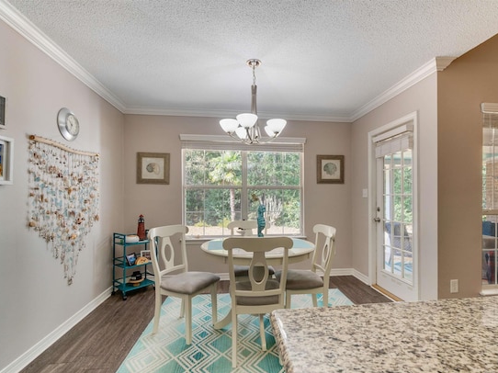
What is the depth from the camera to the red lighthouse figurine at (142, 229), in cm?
344.3
